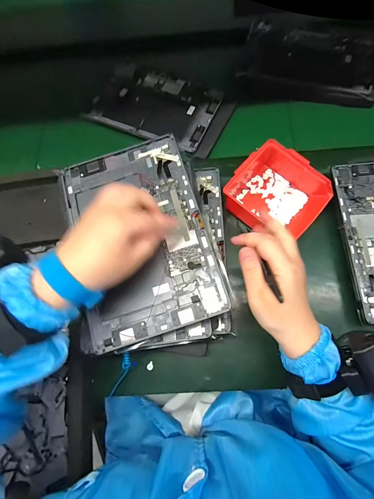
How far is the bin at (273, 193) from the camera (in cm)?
42.4
